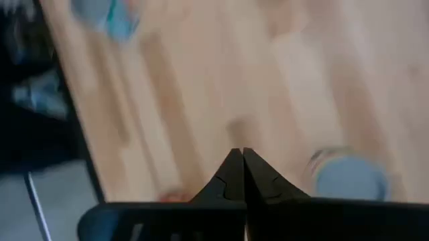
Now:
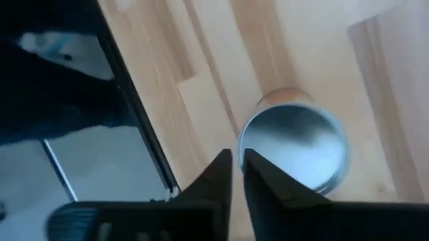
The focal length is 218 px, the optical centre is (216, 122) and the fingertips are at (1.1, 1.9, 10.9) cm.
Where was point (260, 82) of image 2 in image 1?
[176, 163]
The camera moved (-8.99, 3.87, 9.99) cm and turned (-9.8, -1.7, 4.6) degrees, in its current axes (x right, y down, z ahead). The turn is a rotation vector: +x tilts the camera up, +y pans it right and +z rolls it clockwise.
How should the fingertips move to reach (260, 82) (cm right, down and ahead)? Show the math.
Match in image 1: (176, 163)
Lens distortion: small
Without the rotation = (176, 163) rotated by (9.8, 1.7, -4.6) degrees = (185, 128)
Disparity in x = 185 - 260 = -75 px
Pixels from centre = 185 - 216 = -31 px
Depth = (focal length · move right - pixels from centre · move ahead) / disparity = (218 · (-8.99) - (-31) · 9.99) / (-75) = (-1959.82 - (-309.69)) / (-75) = -1650.13 / (-75) = 22.0 cm
Right of the camera = (x - centre x) · depth / focal length = (260 - 216) · 22.0 / 218 = 4.4 cm
Down from the camera = (y - centre y) · depth / focal length = (82 - 122) · 22.0 / 218 = -4.0 cm
From the fingertips = (right, down, depth) - fingertips = (4.4, -4.0, 22.0) - (1.1, 1.9, 10.9) = (3.3, -5.9, 11.1) cm
Between the fingers? no
